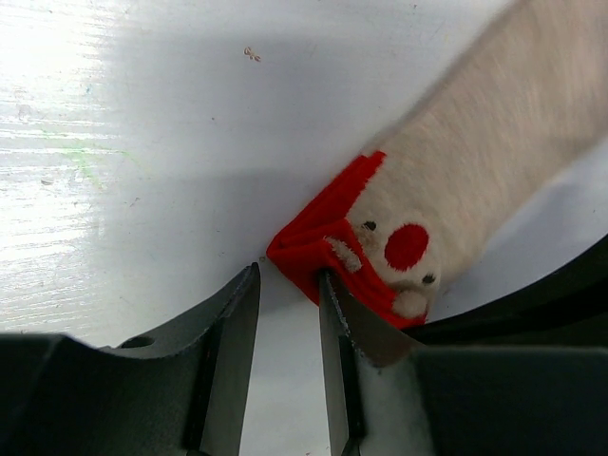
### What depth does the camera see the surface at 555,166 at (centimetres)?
That's 18.4 centimetres.

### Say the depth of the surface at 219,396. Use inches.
Looks like 3.1 inches.

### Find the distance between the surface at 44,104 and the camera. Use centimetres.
Roughly 10.8 centimetres.

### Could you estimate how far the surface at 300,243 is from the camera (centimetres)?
Around 14.3 centimetres.

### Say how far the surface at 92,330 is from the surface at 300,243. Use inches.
They're about 3.3 inches apart.

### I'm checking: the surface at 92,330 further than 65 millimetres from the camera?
Yes.

